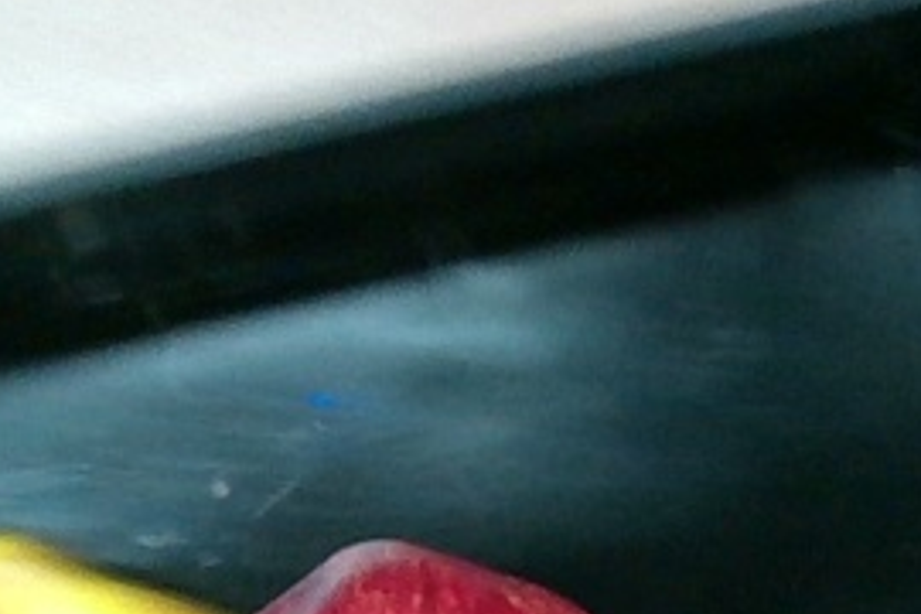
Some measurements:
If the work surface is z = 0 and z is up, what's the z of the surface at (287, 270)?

Its height is 0.0cm.

